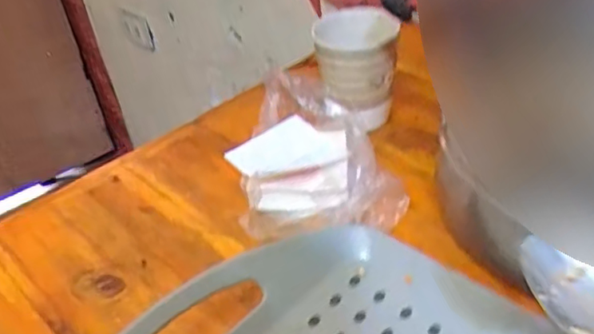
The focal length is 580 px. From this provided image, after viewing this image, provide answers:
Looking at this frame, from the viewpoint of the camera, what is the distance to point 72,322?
0.396 m

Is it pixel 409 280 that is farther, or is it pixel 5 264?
pixel 5 264

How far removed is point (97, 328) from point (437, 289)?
0.230 metres

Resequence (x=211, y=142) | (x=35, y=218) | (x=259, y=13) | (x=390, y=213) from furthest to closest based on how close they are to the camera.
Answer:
1. (x=259, y=13)
2. (x=211, y=142)
3. (x=35, y=218)
4. (x=390, y=213)

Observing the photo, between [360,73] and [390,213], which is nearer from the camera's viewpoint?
[390,213]

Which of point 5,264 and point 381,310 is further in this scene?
point 5,264

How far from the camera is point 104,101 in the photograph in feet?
5.641

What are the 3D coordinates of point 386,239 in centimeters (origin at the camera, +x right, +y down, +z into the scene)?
(6.4, 5.2, 41.5)

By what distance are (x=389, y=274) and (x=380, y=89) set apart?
0.595ft

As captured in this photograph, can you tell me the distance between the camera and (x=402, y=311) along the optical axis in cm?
36.8

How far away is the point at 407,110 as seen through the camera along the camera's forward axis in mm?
547

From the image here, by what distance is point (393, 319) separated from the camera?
14.39 inches

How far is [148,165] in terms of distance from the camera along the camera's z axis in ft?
1.751

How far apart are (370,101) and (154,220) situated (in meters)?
0.209

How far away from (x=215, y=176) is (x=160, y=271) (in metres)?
0.107

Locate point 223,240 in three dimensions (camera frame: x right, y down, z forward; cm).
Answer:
(-5.6, 5.7, 44.9)

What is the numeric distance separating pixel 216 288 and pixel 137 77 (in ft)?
3.842

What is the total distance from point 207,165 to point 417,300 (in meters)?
0.234

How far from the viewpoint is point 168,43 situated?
123.9 cm

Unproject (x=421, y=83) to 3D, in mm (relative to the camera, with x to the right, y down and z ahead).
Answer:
(123, -82, 570)

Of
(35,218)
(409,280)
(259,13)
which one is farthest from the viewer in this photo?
(259,13)

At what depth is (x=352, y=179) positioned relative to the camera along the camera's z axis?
442 millimetres

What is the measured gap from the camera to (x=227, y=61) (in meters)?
1.120
